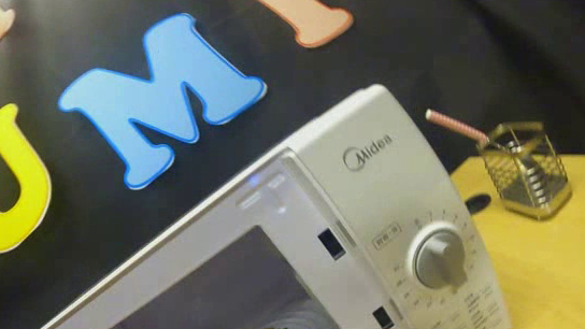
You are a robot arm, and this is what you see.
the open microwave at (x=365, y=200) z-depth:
0.19 m
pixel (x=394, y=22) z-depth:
0.70 m
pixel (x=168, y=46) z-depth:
0.66 m
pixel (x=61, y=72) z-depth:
0.63 m
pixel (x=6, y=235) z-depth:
0.56 m
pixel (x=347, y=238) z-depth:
0.20 m
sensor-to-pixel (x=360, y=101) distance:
0.20 m
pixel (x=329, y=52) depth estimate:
0.69 m
